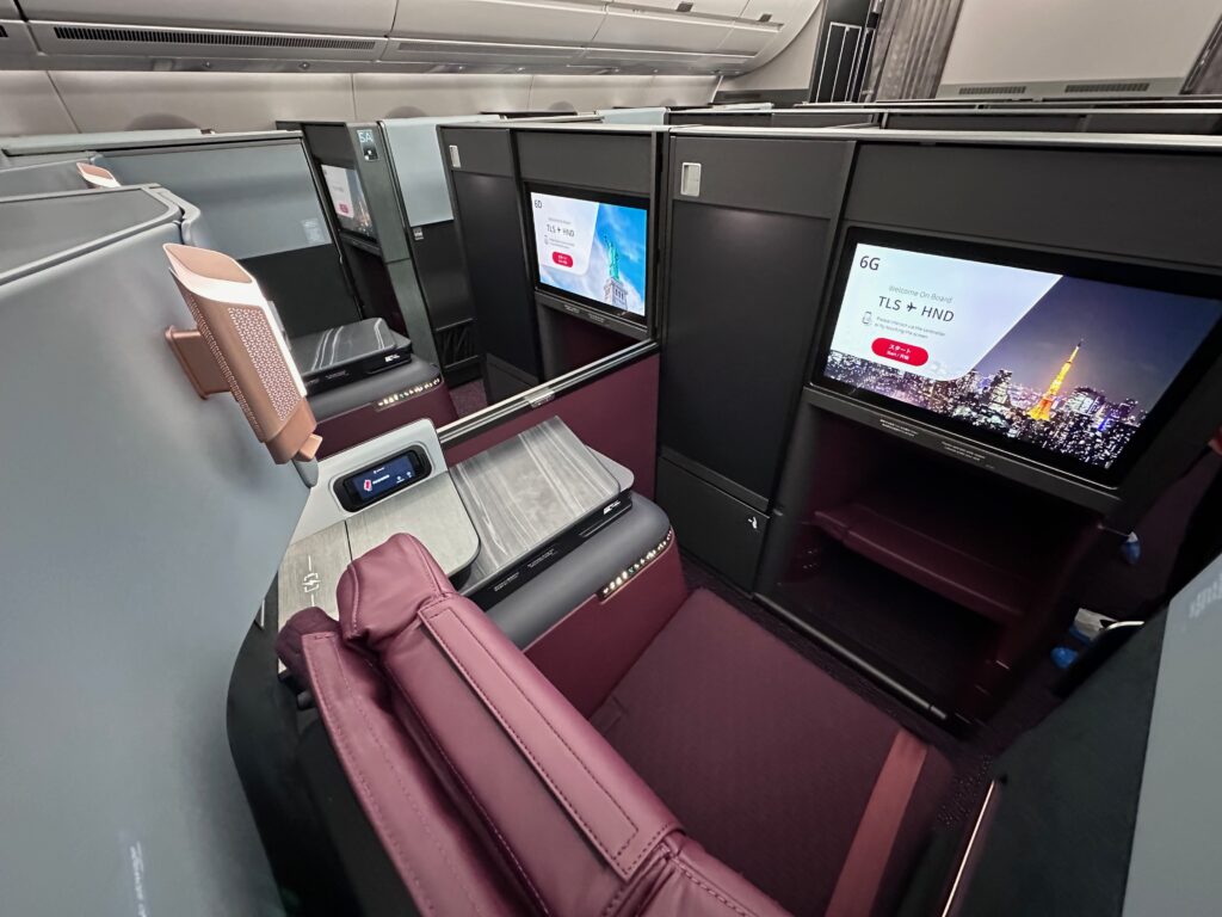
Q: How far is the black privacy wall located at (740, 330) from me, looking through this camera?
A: Approximately 154.3 cm.
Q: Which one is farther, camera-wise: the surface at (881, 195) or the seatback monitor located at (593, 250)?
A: It's the seatback monitor located at (593, 250).
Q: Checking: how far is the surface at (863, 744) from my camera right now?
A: It's 118.4 cm away.
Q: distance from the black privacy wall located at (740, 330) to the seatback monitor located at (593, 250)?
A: I get 58.9 cm.
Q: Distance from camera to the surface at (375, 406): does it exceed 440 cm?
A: no
